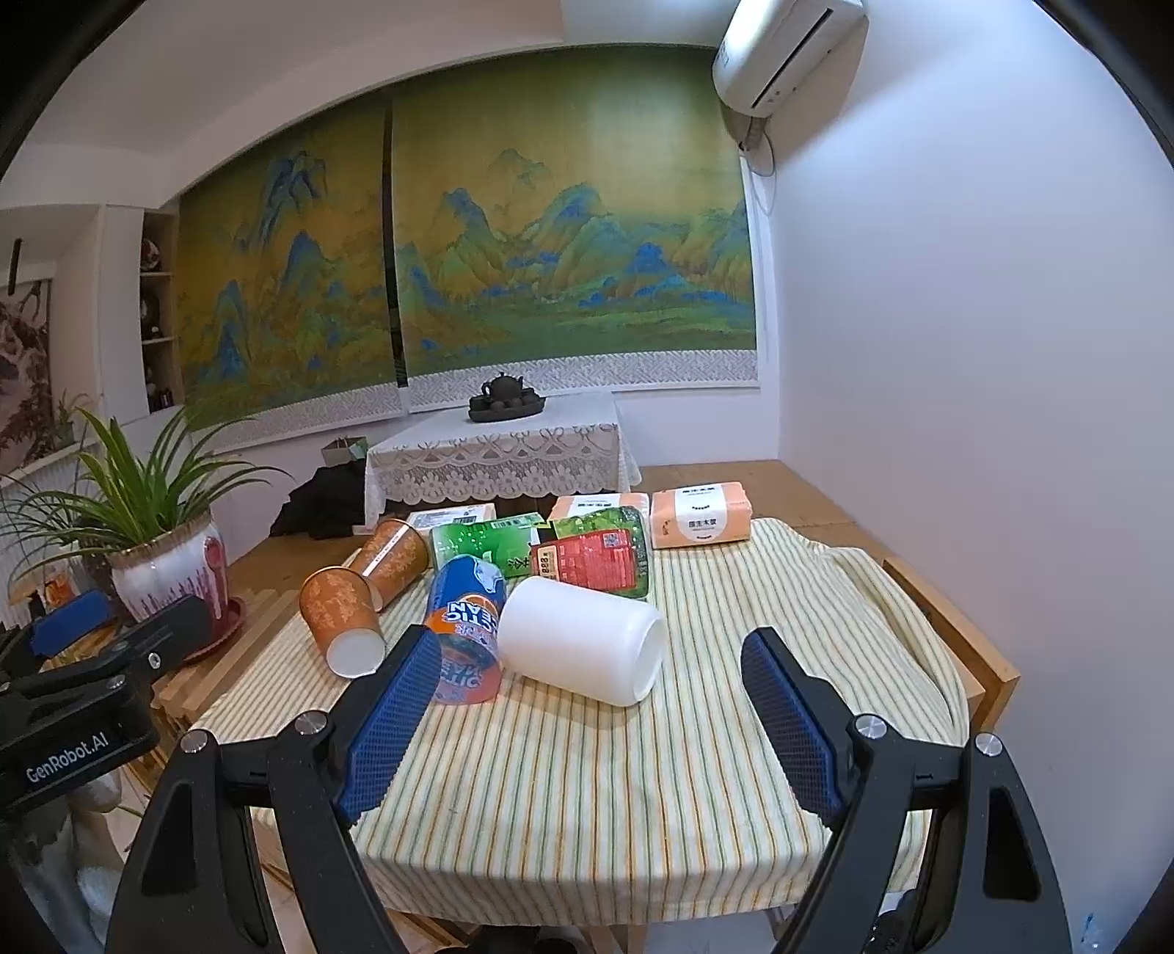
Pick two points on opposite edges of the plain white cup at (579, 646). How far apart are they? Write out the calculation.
Actual span ≈ 6.9 cm
Edge pixels: (567, 691), (596, 590)
Apparent span = √((596 − 567)² + (691 − 590)²) = 105 px
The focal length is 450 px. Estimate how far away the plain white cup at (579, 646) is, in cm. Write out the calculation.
Distance = focal length × actual span ÷ apparent span = 450 × 6.9 ÷ 105 = 29.6 cm
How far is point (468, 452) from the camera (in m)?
1.18
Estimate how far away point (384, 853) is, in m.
0.18
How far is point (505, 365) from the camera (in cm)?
177.7
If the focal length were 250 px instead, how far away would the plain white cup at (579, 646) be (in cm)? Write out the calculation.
Distance = focal length × actual span ÷ apparent span = 250 × 6.9 ÷ 105 = 16.4 cm
